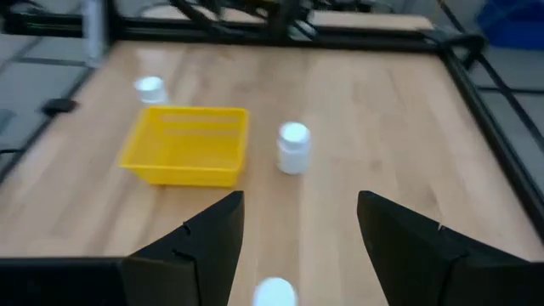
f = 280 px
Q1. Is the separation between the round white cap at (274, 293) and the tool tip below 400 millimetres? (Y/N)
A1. Y

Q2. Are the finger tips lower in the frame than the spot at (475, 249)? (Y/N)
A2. N

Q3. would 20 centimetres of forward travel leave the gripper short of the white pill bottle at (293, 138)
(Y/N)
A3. Y

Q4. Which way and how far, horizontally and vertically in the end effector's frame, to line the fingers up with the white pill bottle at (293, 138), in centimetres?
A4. right: 1.5 centimetres, then down: 5.0 centimetres

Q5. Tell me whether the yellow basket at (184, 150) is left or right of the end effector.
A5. left

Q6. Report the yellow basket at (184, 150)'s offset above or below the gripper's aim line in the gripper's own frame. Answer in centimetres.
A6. down: 8.9 centimetres

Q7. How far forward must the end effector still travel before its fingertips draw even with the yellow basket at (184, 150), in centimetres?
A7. about 30.8 centimetres

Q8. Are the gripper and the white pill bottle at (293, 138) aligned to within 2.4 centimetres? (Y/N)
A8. N

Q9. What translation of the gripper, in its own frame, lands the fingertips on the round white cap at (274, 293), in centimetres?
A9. left: 0.9 centimetres, then down: 14.1 centimetres, then forward: 8.4 centimetres

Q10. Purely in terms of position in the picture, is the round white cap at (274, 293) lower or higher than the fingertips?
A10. lower

